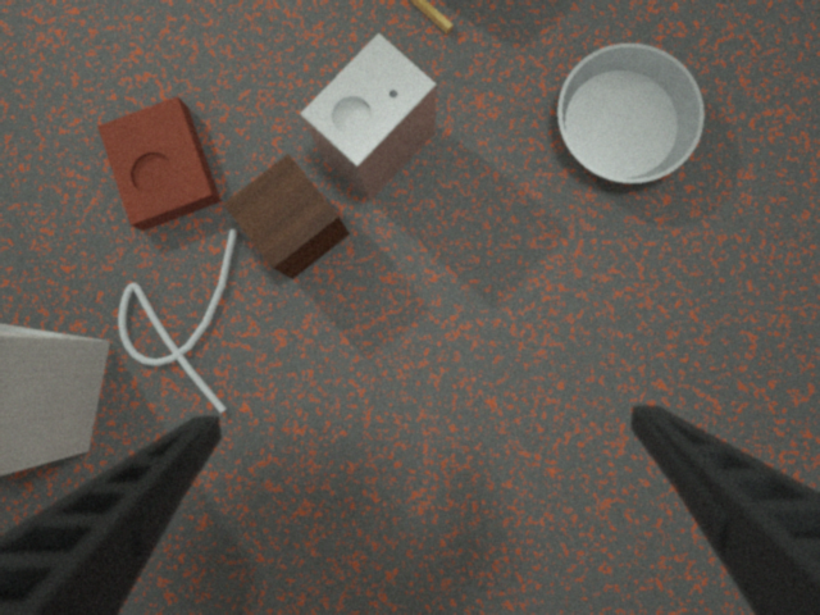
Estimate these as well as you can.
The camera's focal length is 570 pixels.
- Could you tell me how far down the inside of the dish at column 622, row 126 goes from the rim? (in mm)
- 17 millimeters
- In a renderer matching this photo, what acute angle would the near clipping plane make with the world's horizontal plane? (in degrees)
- 5°
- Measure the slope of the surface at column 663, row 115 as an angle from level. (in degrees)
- 0°
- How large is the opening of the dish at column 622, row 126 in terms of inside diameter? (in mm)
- 84 millimeters
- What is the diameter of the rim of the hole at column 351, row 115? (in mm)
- 22 millimeters
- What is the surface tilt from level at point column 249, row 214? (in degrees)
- 0°
